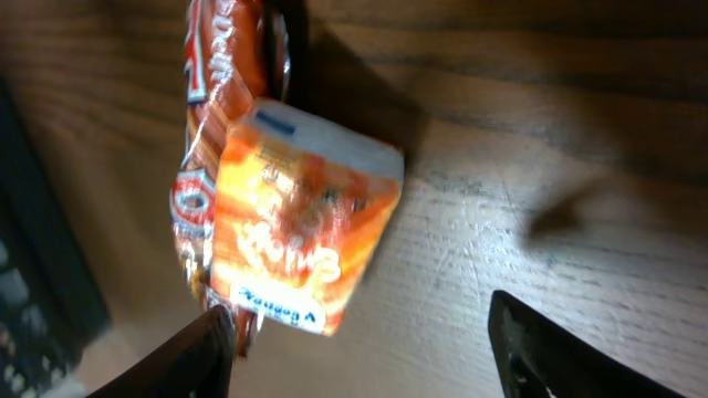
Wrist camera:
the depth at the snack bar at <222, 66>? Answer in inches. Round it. It's 4 inches away.
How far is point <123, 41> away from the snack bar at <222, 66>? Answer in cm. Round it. They're about 10 centimetres apart.
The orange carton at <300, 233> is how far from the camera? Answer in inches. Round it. Its depth is about 4 inches.
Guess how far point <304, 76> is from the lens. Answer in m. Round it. 0.12 metres or so.
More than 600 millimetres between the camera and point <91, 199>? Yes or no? no
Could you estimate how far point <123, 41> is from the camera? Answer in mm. Depth: 171 millimetres.
